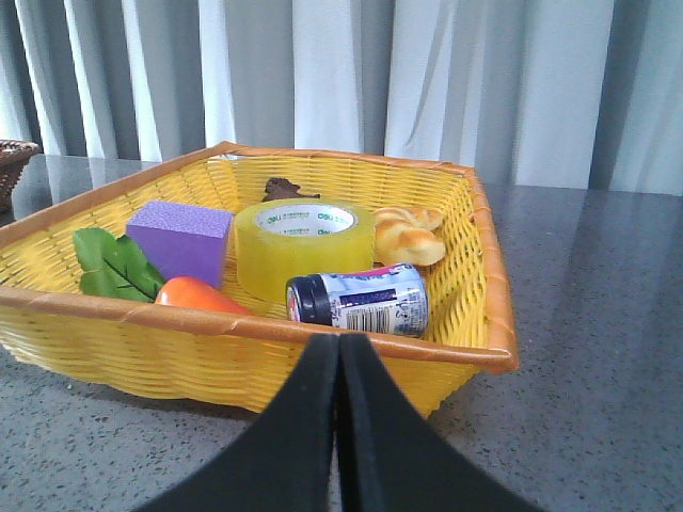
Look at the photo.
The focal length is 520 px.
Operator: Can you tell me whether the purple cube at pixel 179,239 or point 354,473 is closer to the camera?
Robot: point 354,473
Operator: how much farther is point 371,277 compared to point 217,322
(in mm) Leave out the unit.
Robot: 102
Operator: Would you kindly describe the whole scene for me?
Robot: A yellow basket with a brown rim sits on a dark speckled surface, with pale curtains hanging behind it. Inside are several items, including a purple block, a round yellow object, a can, and what looks like toy food. A dark pointed gripper part reaches in from the bottom of the view.
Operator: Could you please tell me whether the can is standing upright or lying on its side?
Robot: The can is lying on its side.
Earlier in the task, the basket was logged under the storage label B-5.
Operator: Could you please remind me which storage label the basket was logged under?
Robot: Label B-5.
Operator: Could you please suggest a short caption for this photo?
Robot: A yellow basket of colourful items on a dark speckled tabletop.
